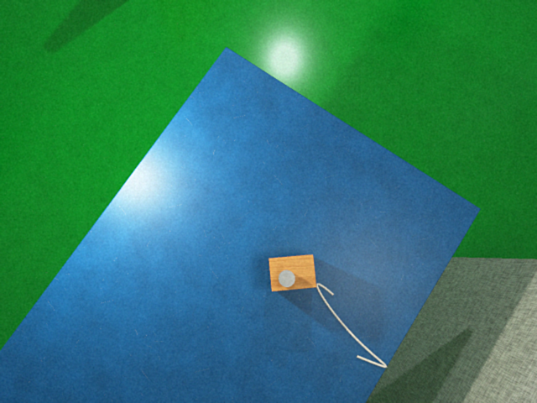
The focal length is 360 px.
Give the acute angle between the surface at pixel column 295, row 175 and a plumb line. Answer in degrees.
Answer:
approx. 90°
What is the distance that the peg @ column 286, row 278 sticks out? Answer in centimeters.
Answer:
approx. 1.7 centimetres
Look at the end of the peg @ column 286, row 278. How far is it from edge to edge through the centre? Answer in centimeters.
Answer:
approx. 3.3 centimetres
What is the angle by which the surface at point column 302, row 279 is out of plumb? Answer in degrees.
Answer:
approx. 90°
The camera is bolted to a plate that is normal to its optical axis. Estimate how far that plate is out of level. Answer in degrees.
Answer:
approx. 8°
